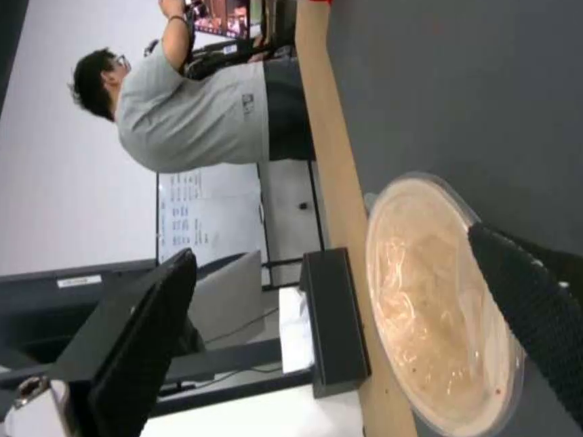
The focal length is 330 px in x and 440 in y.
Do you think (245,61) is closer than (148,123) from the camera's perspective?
No

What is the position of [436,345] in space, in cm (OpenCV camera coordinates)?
(13.2, 8.7, 29.3)

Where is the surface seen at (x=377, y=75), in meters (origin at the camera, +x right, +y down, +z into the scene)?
(0.127, -0.156, 0.473)

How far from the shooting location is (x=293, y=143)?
5.086 feet

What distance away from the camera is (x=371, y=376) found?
1.991 feet

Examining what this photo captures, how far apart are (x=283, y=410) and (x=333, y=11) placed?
23.92 inches

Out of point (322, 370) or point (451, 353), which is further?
point (322, 370)

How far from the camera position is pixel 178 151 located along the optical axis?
4.708 ft

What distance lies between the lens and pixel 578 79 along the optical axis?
19.0cm

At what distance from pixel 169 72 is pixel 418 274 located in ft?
4.048

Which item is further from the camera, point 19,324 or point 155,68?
point 155,68

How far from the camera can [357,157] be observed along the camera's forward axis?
59.8cm

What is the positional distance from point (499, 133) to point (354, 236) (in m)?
0.415

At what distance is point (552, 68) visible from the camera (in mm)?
206

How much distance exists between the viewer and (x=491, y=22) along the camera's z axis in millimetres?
253

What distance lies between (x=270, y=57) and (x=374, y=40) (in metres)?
1.346

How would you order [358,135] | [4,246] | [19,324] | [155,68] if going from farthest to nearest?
[4,246] → [155,68] → [19,324] → [358,135]

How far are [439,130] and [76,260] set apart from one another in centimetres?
323.0

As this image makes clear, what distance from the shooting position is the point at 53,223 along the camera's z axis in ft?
9.623

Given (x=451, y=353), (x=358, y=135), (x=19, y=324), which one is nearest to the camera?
(x=451, y=353)

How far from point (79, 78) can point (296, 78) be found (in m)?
0.912

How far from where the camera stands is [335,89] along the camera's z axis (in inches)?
27.14

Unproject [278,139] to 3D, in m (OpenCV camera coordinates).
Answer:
(-0.055, -0.273, 1.518)
